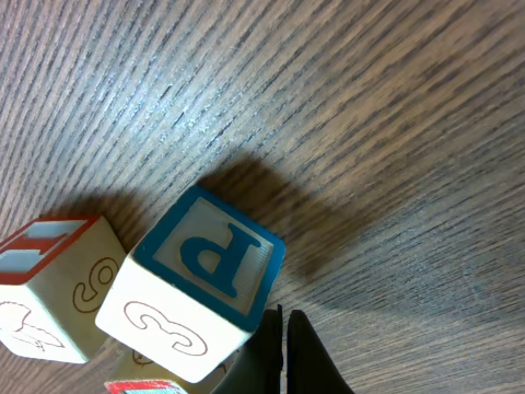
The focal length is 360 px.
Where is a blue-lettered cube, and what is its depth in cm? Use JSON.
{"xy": [182, 310], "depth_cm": 7.4}
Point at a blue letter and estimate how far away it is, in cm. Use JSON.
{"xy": [196, 244], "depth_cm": 7.9}
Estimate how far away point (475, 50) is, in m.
0.06
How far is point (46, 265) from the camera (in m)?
0.09
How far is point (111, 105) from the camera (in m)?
0.08
